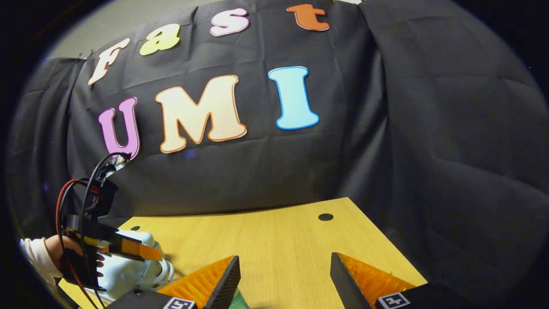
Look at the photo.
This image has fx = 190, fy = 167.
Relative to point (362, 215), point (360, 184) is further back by 7.7 in.
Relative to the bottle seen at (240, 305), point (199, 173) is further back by 20.1 in.
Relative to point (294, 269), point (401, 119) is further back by 13.0 in.
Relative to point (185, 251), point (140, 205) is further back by 9.8 in.
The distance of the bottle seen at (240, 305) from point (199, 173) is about 23.7 in.
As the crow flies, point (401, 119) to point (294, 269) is 32.2 in.
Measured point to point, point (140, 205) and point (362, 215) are 40.1 in apart.
